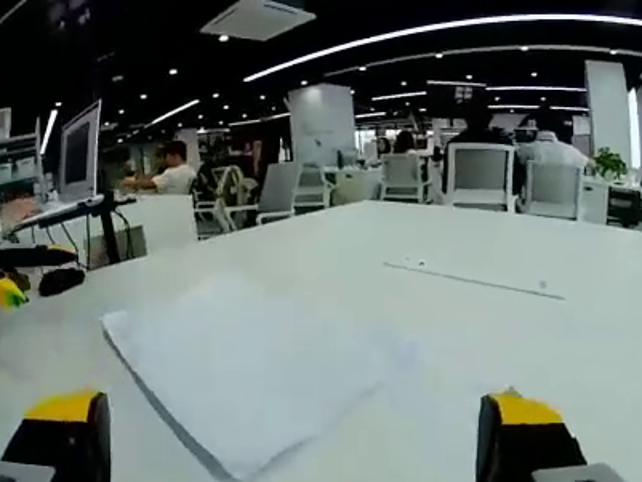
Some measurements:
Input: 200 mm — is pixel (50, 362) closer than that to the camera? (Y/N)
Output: N
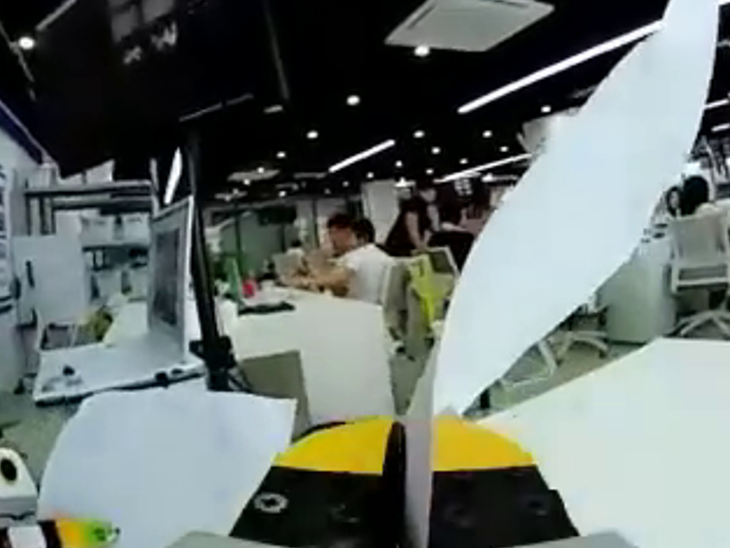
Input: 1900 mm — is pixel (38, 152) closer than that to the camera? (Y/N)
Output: N
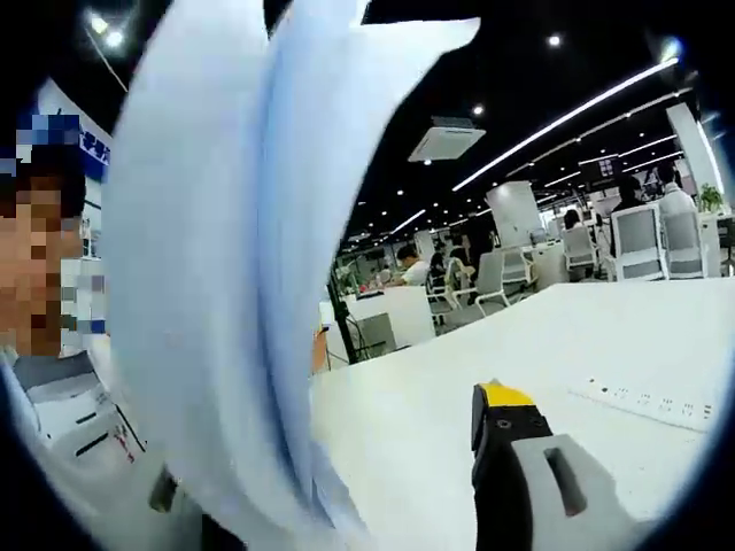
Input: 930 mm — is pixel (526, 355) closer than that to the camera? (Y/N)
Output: Y
